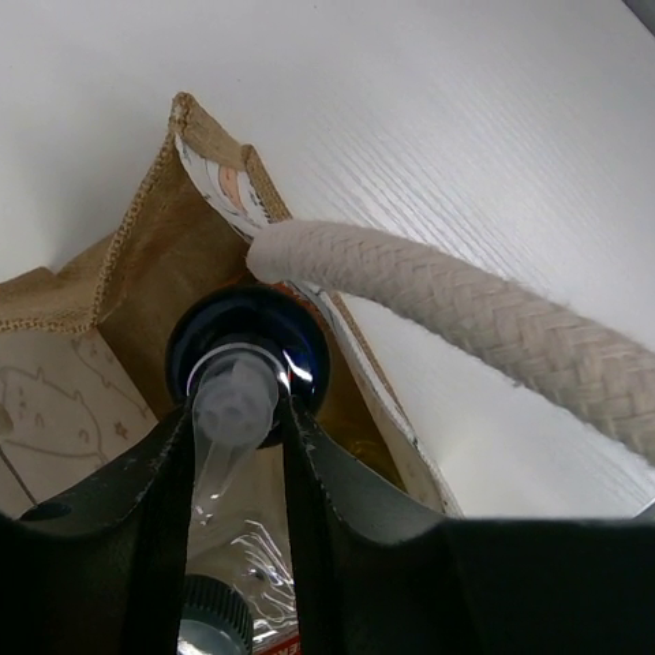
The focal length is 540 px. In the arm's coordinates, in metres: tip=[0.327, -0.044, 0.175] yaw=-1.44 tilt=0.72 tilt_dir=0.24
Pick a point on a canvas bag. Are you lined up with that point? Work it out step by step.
Canvas bag: at (63, 347)
Where the gripper would land, going straight down: (239, 404)
Error right in the picture ≈ -0.098 m
Error up in the picture ≈ -0.005 m (as if seen from straight overhead; perspective puts the point's pixel above the landing spot)
Picture right, in the arm's axes = (cos(yaw), sin(yaw)) = (cos(-1.44), sin(-1.44)) = (0.130, -0.991)
Picture up, in the arm's axes = (-sin(yaw), cos(yaw)) = (0.991, 0.130)
Move = error right × picture right + error up × picture up = -0.098 × (0.130, -0.991) + (-0.005) × (0.991, 0.130) = (-0.018, 0.096) m
New position = tip + move = (0.327, -0.044) + (-0.018, 0.096) = (0.309, 0.052) m
Length of the move = √((-0.018)² + 0.096²) = 0.098 m
Lined up (within 0.02 m)? 0.098 ≥ 0.02, so no
